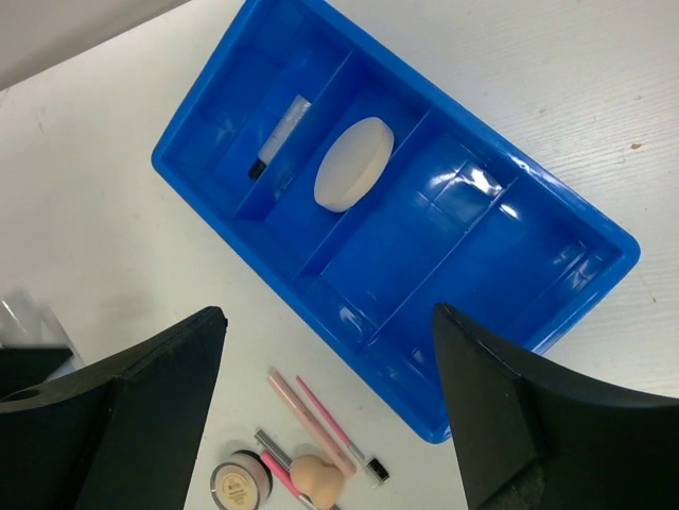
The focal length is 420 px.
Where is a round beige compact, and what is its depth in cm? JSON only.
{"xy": [241, 482], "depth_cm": 43.5}
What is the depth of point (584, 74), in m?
0.336
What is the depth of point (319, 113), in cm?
36.4
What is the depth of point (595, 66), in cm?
33.3
